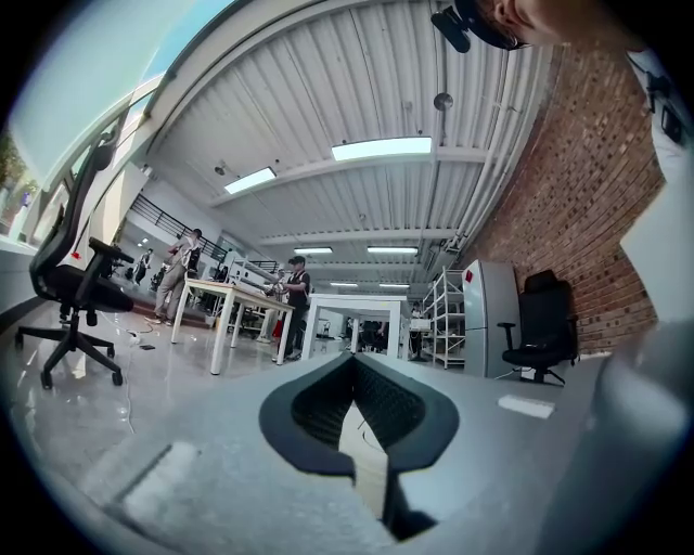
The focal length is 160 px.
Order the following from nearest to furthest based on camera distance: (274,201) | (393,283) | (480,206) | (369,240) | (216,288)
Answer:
(216,288)
(480,206)
(274,201)
(369,240)
(393,283)

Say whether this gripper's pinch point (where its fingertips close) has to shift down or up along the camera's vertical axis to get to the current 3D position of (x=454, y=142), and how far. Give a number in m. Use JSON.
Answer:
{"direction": "up", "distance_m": 1.747}

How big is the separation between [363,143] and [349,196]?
1289 millimetres

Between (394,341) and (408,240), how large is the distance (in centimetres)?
357.3

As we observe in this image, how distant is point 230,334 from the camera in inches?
113.17

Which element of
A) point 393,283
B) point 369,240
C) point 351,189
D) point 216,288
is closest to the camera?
point 216,288

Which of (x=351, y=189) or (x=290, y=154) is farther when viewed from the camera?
(x=351, y=189)

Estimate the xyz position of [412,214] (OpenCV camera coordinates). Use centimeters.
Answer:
(123.7, -116.0, 302.7)

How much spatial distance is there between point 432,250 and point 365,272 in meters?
2.007

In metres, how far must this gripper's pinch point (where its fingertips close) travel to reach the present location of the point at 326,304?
0.845

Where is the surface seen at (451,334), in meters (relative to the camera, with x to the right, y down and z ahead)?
(2.034, 1.238, 2.871)

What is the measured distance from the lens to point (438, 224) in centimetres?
320.5

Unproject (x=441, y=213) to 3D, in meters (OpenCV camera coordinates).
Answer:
(1.798, -1.171, 2.870)

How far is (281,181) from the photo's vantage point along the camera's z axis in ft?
7.858

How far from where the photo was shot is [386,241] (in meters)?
4.079

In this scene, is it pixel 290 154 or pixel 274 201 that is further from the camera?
pixel 274 201

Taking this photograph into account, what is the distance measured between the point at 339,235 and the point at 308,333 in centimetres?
326.7

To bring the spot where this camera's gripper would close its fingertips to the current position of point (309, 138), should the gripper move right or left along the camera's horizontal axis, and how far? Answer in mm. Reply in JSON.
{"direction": "left", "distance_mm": 555}

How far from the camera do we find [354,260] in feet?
16.349

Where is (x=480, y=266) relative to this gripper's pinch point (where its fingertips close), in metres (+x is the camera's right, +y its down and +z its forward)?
(1.576, -0.133, 1.571)

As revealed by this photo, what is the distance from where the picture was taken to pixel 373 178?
2.394m

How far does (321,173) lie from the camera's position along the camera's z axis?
2.411 metres

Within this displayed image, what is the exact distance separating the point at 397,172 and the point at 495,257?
2027 mm

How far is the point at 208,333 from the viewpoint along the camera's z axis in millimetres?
2300

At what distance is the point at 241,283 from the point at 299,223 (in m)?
2.203

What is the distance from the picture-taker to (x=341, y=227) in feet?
12.420
